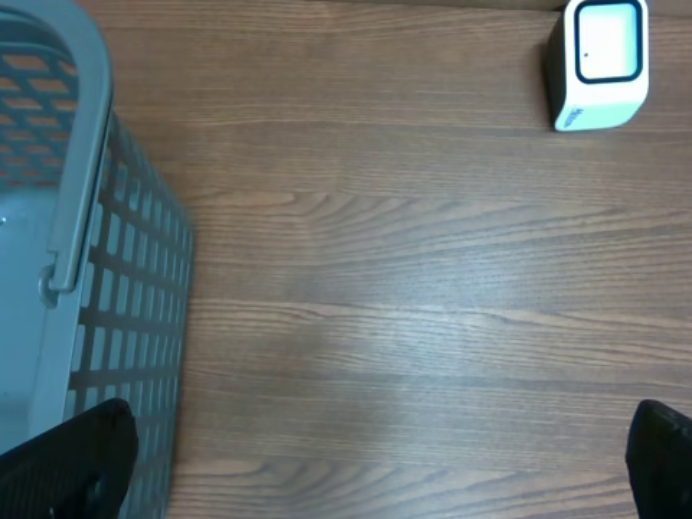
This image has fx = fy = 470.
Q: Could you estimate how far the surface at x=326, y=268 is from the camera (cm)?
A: 51.0
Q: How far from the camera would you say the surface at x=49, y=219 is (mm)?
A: 520
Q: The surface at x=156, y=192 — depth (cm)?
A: 37.6
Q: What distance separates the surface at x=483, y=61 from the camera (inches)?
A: 21.8
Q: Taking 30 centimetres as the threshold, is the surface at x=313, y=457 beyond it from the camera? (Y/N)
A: Y.
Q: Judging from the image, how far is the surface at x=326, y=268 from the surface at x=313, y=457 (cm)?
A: 19.3
